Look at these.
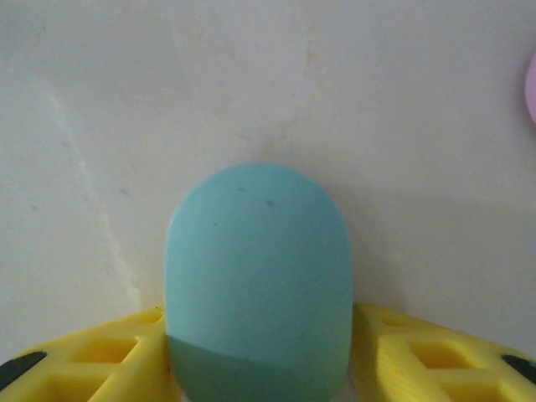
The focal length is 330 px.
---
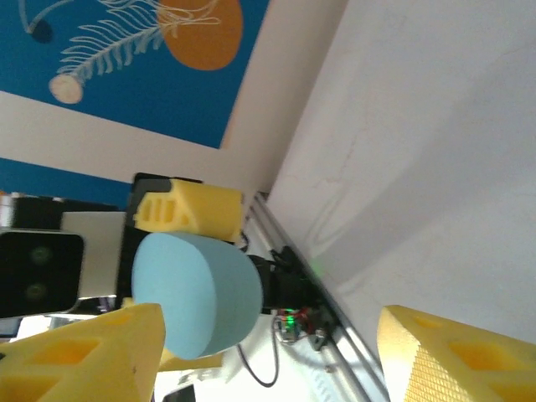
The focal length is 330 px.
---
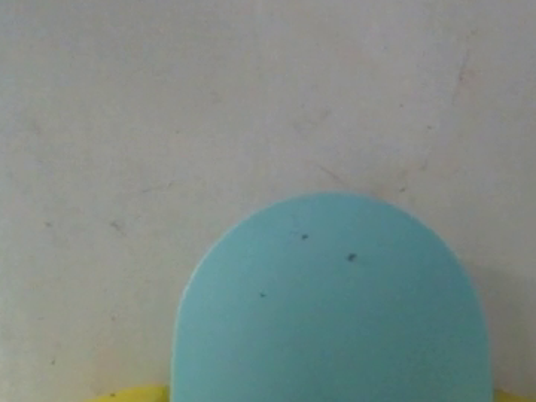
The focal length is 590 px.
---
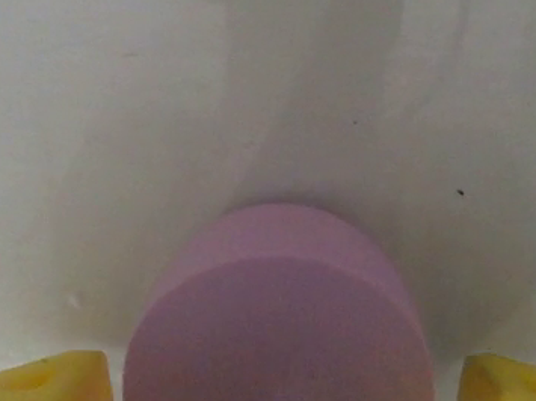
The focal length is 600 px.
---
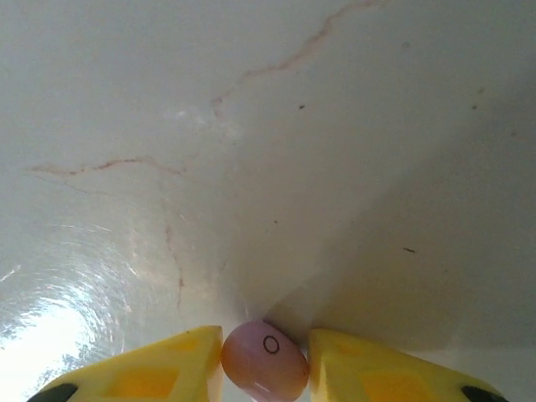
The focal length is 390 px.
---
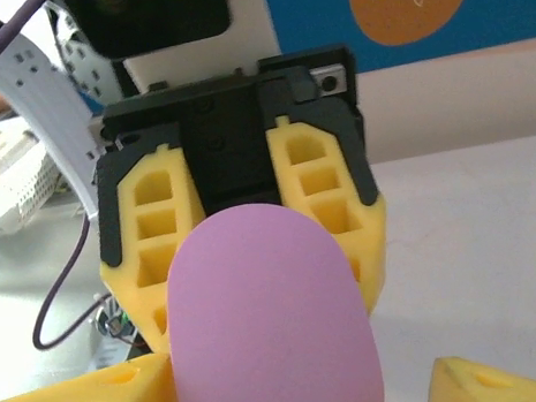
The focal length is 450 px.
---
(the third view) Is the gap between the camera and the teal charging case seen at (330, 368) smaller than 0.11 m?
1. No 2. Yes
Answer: 2
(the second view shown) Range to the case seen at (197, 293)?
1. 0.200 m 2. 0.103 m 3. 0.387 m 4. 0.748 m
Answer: 2
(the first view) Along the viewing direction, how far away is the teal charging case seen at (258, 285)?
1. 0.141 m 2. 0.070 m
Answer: 2
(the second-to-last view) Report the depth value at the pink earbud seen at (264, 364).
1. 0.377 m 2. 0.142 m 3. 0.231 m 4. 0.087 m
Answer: 4
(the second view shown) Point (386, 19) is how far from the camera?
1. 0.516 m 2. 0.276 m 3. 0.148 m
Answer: 1
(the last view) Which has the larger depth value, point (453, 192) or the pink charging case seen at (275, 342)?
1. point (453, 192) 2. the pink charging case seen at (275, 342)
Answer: 1
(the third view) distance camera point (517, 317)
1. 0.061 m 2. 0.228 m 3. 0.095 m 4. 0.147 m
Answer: 3
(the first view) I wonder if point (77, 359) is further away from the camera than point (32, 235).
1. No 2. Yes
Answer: 1
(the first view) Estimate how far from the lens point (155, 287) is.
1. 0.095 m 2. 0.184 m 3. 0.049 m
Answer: 1
